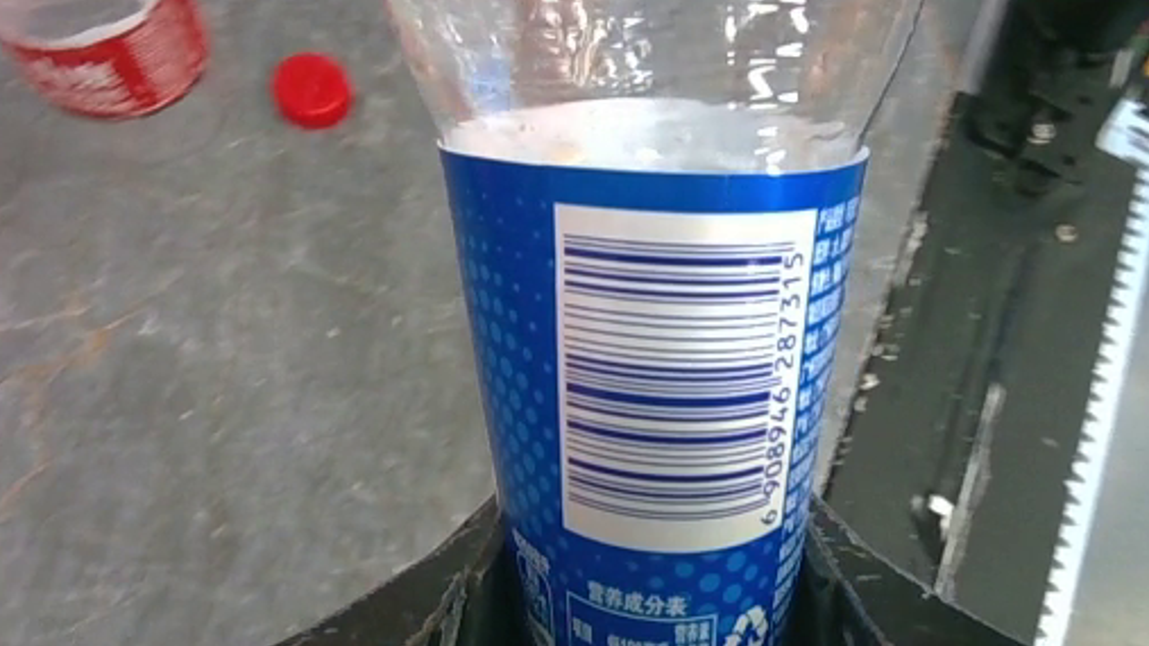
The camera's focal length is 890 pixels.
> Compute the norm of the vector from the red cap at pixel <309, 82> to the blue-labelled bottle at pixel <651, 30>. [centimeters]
Around 34.2 centimeters.
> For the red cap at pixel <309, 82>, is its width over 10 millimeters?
yes
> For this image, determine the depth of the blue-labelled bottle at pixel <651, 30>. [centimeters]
Somewhere near 8.3 centimeters.
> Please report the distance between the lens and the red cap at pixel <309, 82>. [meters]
Around 0.374 meters.
